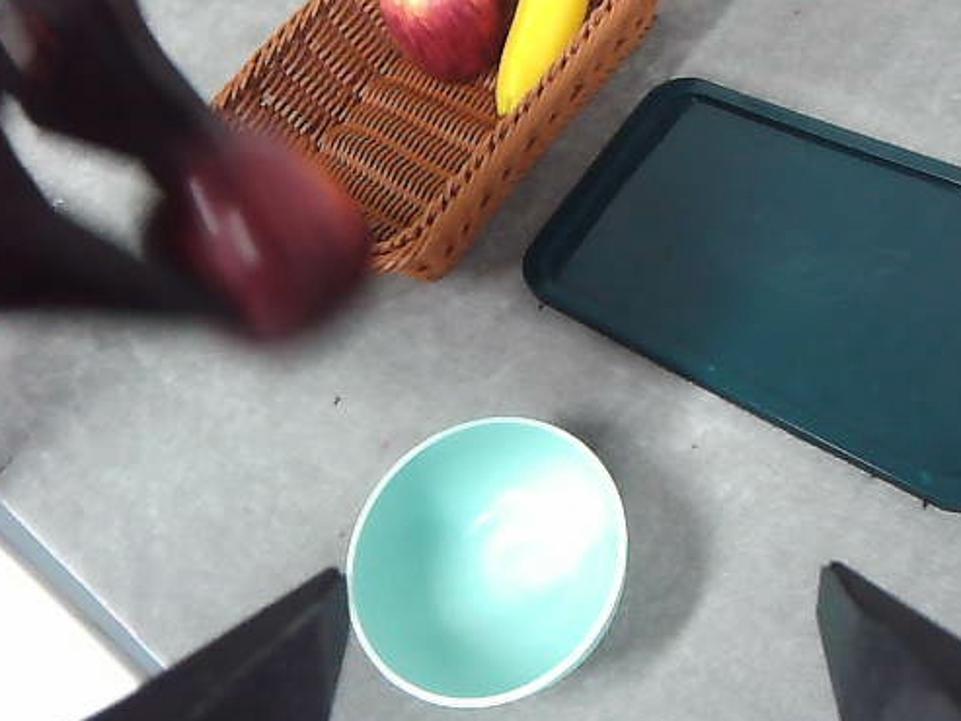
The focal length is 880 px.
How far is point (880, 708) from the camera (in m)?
0.101
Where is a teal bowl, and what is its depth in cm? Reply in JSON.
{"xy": [488, 560], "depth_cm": 41.2}
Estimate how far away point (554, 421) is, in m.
0.440
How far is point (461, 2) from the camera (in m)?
0.504
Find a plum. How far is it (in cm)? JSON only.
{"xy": [264, 230], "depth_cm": 22.4}
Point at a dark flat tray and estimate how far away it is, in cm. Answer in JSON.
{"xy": [843, 289], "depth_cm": 43.0}
